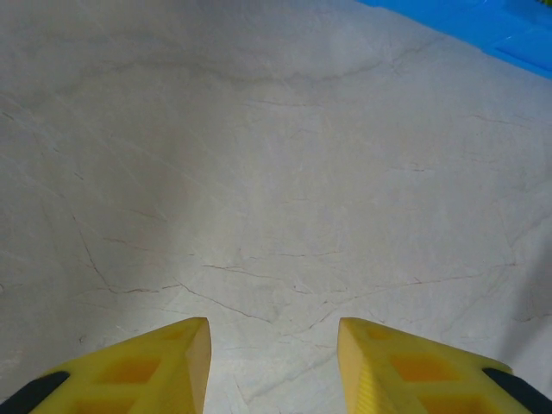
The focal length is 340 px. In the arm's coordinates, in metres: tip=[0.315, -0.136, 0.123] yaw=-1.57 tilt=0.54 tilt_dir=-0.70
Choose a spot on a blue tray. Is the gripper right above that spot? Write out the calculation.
Blue tray: at (511, 30)
Where the gripper would land: (204, 263)
Offset right in the image ~ 0.167 m
Offset up in the image ~ 0.131 m
Image right, in the arm's axes = (cos(yaw), sin(yaw)) = (cos(-1.57), sin(-1.57)) = (0.001, -1.000)
Image up, in the arm's axes = (-sin(yaw), cos(yaw)) = (1.000, 0.001)
Move = offset right * image right + offset up * image up = 0.167 * (0.001, -1.000) + 0.131 * (1.000, 0.001) = (0.131, -0.167) m
Target = tip + move = (0.315, -0.136) + (0.131, -0.167) = (0.446, -0.303) m
Length of the move = sqrt(0.131**2 + (-0.167)**2) = 0.212 m
Lined up (within 0.02 m)? 0.212 >= 0.02, so no
